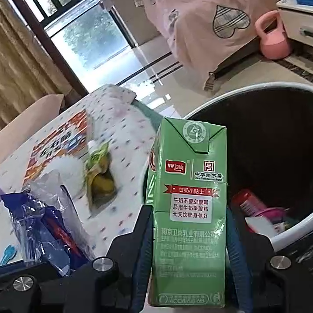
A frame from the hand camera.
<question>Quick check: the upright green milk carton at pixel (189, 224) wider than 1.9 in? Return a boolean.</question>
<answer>False</answer>
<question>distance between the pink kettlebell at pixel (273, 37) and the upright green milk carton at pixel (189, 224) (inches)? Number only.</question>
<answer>55.7</answer>
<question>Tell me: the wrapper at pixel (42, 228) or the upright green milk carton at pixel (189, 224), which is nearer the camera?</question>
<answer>upright green milk carton</answer>
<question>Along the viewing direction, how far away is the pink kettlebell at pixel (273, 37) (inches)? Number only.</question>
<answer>51.6</answer>
